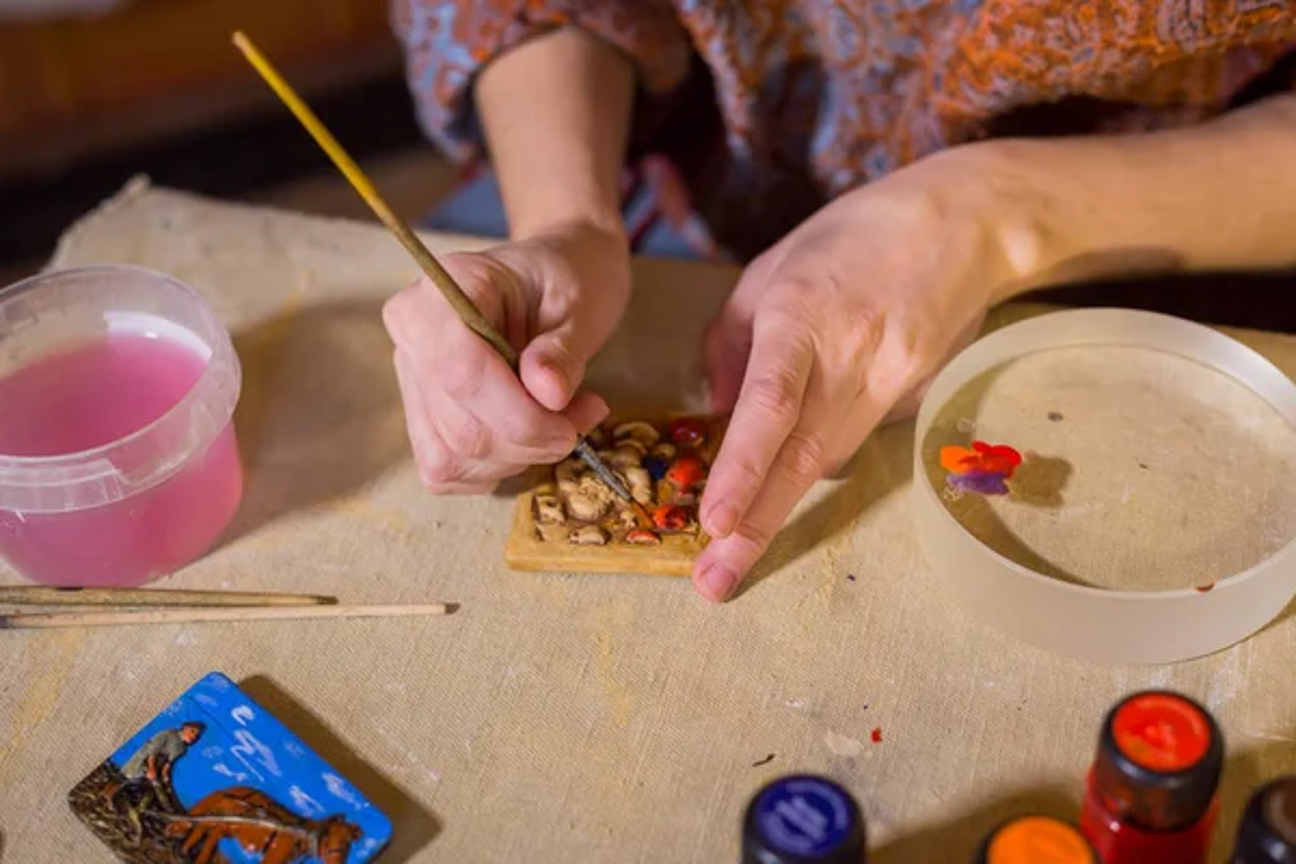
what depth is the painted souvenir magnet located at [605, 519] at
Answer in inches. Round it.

Around 22 in.

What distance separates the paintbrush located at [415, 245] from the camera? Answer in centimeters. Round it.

It's about 53 cm away.

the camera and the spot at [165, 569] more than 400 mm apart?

Yes.

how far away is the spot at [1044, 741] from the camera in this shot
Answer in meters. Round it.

The depth is 0.52 m.

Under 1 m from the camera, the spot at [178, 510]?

Yes.

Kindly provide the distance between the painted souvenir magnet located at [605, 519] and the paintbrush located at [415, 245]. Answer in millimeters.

It's about 95 mm.

